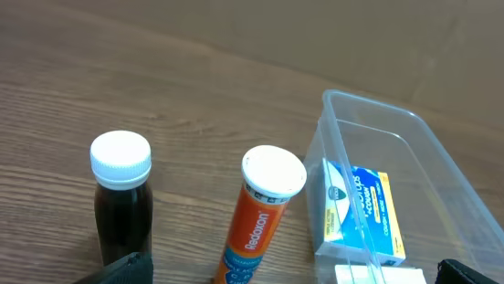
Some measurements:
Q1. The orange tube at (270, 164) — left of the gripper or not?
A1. yes

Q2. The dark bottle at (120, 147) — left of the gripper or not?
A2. yes

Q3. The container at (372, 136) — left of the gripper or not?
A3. no

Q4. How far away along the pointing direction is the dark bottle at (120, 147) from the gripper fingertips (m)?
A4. approximately 0.075 m

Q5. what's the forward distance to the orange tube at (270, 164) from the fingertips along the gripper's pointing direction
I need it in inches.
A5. approximately 2.6 in

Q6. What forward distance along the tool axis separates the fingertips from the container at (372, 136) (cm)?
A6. approximately 27.5 cm

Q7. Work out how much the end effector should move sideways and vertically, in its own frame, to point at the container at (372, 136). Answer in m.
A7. right 0.097 m / down 0.057 m

